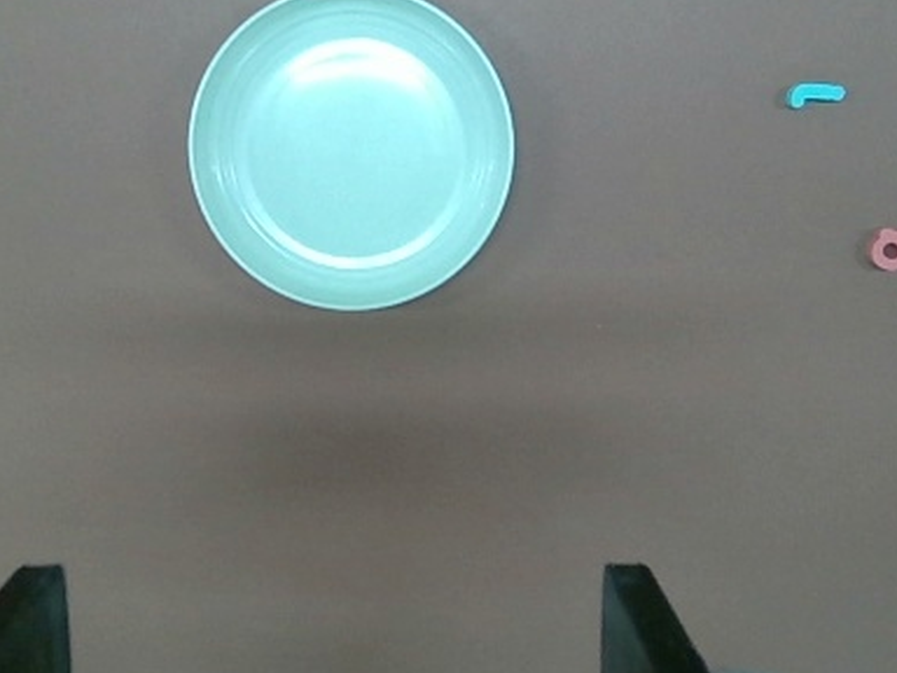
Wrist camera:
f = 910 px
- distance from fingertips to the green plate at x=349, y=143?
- It's 42.5 cm.
